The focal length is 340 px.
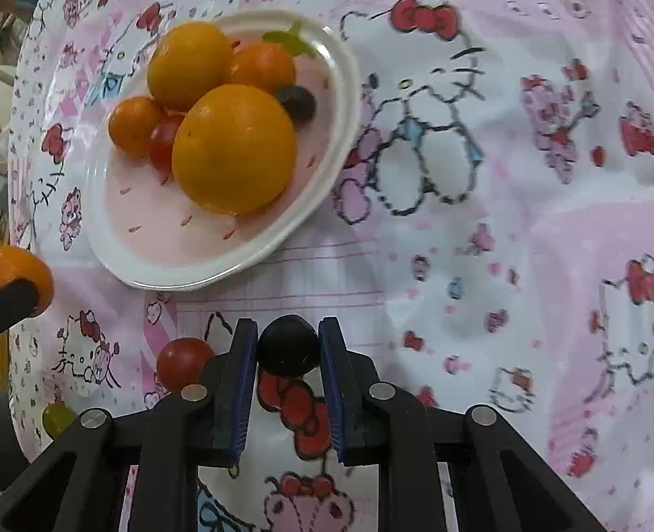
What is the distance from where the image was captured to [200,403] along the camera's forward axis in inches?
2.84

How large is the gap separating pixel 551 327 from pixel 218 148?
156 millimetres

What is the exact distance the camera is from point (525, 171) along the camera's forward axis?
0.129m

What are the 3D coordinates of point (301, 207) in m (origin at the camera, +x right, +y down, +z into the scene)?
(-0.011, -0.025, 0.143)

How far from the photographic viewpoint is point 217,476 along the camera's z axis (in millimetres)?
145

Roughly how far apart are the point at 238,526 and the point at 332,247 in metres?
0.150

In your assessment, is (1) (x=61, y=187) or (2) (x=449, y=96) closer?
(2) (x=449, y=96)

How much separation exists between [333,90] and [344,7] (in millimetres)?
73

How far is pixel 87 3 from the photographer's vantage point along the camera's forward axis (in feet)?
0.887

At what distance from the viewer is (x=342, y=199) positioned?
0.518ft

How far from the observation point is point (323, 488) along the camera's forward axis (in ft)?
0.420

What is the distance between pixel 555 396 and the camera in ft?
0.334

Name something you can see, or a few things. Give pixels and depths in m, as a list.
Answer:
- green grape (56, 419): 0.165 m
- dark grape (288, 345): 0.115 m
- loose red tomato (184, 362): 0.151 m

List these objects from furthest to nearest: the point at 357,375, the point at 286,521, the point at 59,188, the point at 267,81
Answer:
the point at 59,188, the point at 267,81, the point at 286,521, the point at 357,375

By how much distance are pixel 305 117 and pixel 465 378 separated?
0.484 feet

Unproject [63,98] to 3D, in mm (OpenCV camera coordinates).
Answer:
(-268, -170, 237)

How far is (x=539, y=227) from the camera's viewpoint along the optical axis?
0.416 feet

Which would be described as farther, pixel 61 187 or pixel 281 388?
pixel 61 187
